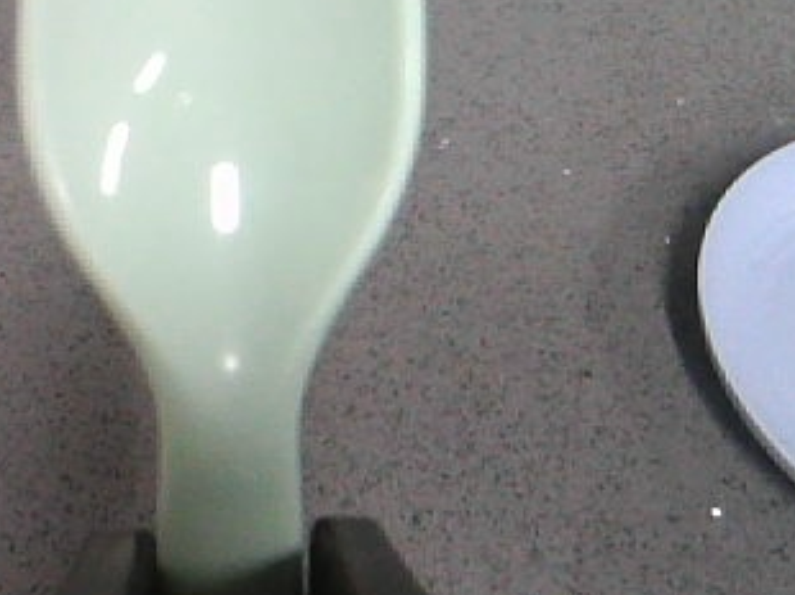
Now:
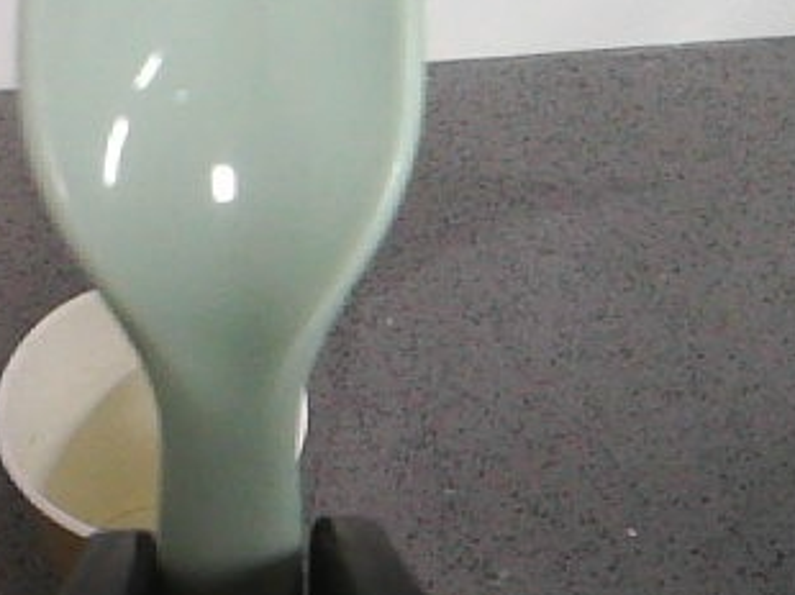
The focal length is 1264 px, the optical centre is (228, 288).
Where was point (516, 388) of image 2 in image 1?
[468, 28]
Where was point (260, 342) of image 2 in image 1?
moved
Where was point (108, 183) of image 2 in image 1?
moved
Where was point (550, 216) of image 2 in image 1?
out of view
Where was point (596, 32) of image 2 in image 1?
out of view
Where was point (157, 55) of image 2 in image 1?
moved
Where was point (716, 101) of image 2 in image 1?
out of view
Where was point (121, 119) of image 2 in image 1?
moved
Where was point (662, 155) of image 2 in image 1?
out of view
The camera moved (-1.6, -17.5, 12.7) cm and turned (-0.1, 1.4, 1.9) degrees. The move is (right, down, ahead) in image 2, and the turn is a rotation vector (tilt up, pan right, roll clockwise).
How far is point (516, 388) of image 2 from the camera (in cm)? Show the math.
In image 1: (468, 28)
Lens distortion: small
With the camera's turn undone = (468, 28) rotated by (0.1, -1.4, -1.9) degrees = (427, 20)
Disparity in y = 20 − 388 = -368 px
Pixels from centre = 20 − 288 = -268 px
Depth = (focal length × move down − pixels from centre × move ahead) ÷ disparity = (1264 × (-17.5) − (-268) × 12.7) ÷ (-368) = (-22120 − (-3403.6)) ÷ (-368) = -18716.4 ÷ (-368) = 50.9 cm
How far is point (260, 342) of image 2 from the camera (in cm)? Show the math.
In image 1: it moved, so can't triangulate
Estimated depth ≈ 12.0 cm
